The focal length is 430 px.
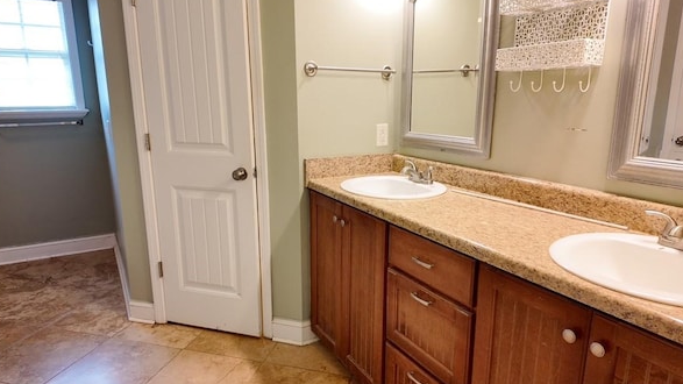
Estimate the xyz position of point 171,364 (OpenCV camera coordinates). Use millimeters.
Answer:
(-839, 853, 2106)

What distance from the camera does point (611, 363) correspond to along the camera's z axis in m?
0.90

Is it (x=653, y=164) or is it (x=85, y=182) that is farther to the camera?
(x=85, y=182)

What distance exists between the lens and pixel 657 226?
1.26 m

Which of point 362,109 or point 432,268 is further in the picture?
point 362,109

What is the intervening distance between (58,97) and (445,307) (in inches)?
136

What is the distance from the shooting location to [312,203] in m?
2.11

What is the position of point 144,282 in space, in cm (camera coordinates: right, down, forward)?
(-113, 52, 246)

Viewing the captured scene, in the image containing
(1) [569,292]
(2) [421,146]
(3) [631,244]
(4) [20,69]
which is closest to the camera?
(1) [569,292]

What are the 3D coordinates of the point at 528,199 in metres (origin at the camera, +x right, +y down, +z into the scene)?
(0.71, 0.03, 1.63)

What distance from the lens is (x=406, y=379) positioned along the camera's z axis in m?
1.56

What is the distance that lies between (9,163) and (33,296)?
111 centimetres

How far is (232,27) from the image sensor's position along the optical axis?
1.99 metres

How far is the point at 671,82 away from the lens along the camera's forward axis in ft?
4.05

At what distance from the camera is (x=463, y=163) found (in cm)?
195

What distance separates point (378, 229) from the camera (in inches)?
64.0

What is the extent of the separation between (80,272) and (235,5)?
2434 millimetres

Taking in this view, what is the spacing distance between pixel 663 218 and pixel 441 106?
109 centimetres

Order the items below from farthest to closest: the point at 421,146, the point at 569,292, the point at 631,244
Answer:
the point at 421,146 > the point at 631,244 > the point at 569,292

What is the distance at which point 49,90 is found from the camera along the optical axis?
131 inches

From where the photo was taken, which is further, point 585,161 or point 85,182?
point 85,182

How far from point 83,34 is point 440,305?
136 inches

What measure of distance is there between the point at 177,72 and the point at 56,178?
2.05 metres
